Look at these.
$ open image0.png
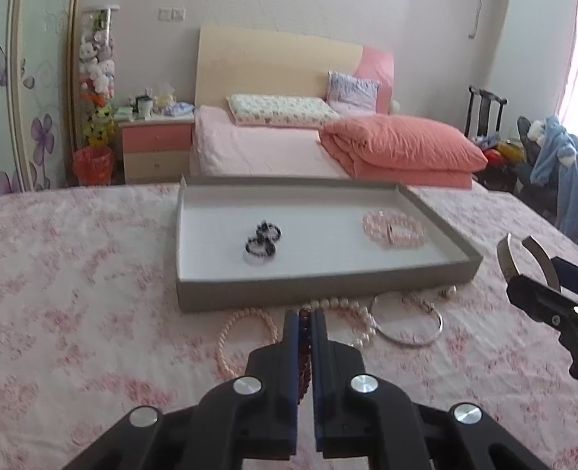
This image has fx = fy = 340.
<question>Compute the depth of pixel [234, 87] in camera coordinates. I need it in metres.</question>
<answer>2.057</answer>
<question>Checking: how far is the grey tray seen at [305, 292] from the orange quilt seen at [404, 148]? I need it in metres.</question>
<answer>1.180</answer>
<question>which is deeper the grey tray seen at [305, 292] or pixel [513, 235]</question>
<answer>pixel [513, 235]</answer>
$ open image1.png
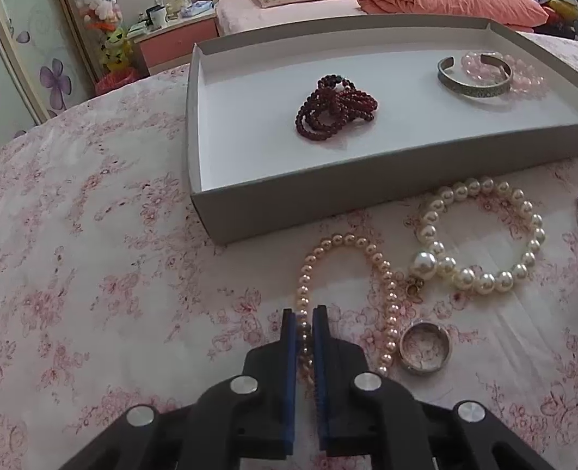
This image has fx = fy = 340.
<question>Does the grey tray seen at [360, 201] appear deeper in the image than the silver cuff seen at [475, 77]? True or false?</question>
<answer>false</answer>
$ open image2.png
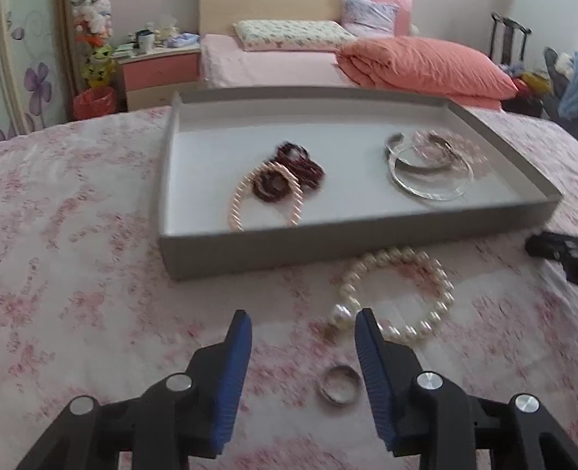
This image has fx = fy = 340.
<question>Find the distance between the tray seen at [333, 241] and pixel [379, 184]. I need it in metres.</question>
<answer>0.101</answer>
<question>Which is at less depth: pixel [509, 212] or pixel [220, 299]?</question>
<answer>pixel [220, 299]</answer>
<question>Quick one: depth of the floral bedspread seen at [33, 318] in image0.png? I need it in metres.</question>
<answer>0.221</answer>
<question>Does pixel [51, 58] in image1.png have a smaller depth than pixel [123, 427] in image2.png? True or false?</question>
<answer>false</answer>
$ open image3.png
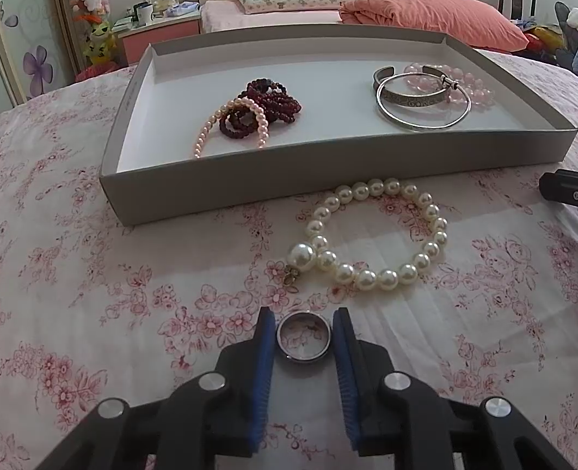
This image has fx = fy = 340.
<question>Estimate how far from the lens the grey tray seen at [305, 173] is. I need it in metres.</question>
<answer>0.159</answer>
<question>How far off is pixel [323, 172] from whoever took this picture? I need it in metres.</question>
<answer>0.161</answer>
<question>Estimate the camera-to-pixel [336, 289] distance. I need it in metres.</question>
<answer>0.138</answer>
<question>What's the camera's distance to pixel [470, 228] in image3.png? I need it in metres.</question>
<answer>0.160</answer>
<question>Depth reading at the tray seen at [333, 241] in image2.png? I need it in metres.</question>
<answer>0.183</answer>
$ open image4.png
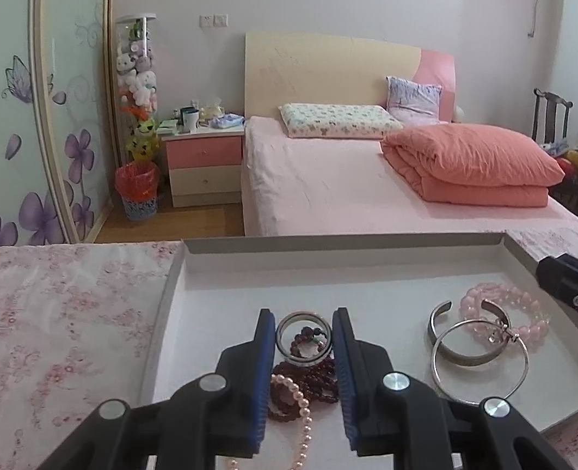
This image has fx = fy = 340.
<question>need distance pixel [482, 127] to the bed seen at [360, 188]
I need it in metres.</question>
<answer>0.631</answer>
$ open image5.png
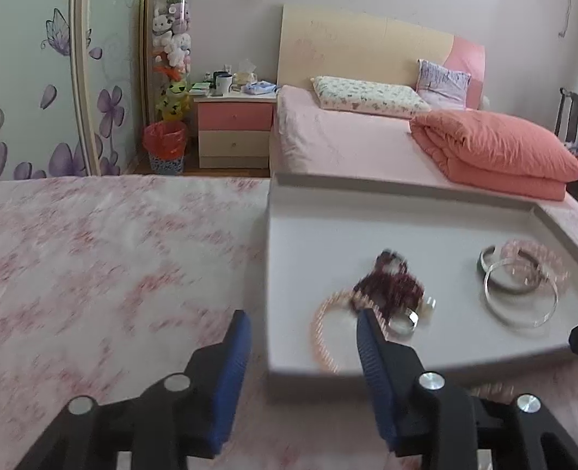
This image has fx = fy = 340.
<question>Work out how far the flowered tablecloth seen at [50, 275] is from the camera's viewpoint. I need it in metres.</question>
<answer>0.219</answer>
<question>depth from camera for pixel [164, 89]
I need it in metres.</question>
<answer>1.798</answer>
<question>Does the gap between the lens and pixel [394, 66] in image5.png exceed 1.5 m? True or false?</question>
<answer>true</answer>
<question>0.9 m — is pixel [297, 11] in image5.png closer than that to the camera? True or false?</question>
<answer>false</answer>
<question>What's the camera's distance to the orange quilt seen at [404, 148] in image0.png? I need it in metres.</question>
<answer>1.292</answer>
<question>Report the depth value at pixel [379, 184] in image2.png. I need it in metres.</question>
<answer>0.260</answer>
